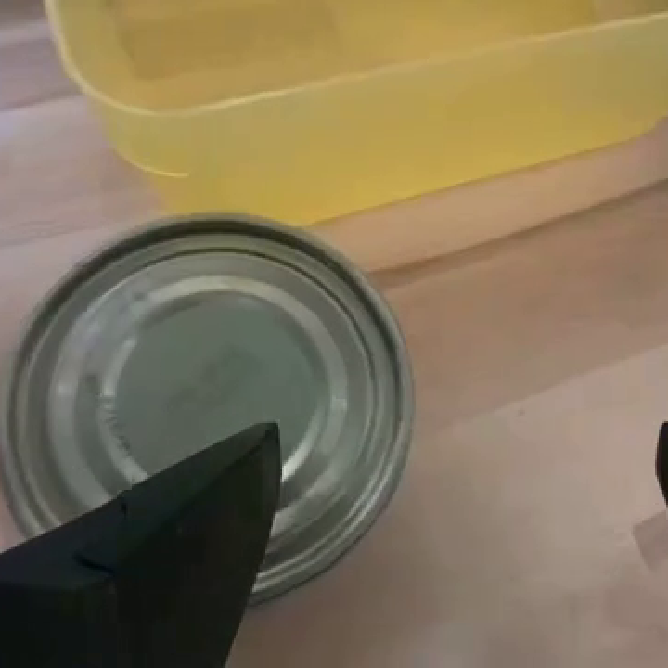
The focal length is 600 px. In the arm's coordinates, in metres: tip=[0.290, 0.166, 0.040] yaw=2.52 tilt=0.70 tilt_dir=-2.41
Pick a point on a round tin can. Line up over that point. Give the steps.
Round tin can: pixel (206, 394)
Where the gripper would land: (420, 478)
Gap right in the picture ~ -0.049 m
Gap up in the picture ~ 0.010 m
Picture right, in the arm's axes = (cos(yaw), sin(yaw)) = (cos(2.52), sin(2.52)) = (-0.813, 0.582)
Picture up, in the arm's axes = (-sin(yaw), cos(yaw)) = (-0.582, -0.813)
Move = gap right * picture right + gap up * picture up = -0.049 * (-0.813, 0.582) + 0.010 * (-0.582, -0.813) = (0.034, -0.037) m
Goal = tip + move = (0.290, 0.166) + (0.034, -0.037) = (0.324, 0.129) m
Length of the move = sqrt(0.034**2 + (-0.037)**2) = 0.050 m
Lined up before the move (within 0.02 m)? 0.050 >= 0.02, so no
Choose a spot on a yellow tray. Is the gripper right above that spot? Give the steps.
Yellow tray: pixel (375, 84)
Where the gripper would land: (420, 478)
Gap right in the picture ~ -0.020 m
Gap up in the picture ~ 0.071 m
Picture right, in the arm's axes = (cos(yaw), sin(yaw)) = (cos(2.52), sin(2.52)) = (-0.813, 0.582)
Picture up, in the arm's axes = (-sin(yaw), cos(yaw)) = (-0.582, -0.813)
Move = gap right * picture right + gap up * picture up = -0.020 * (-0.813, 0.582) + 0.071 * (-0.582, -0.813) = (-0.025, -0.069) m
Goal = tip + move = (0.290, 0.166) + (-0.025, -0.069) = (0.265, 0.097) m
Length of the move = sqrt((-0.025)**2 + (-0.069)**2) = 0.073 m
Lined up (within 0.02 m)? 0.073 >= 0.02, so no
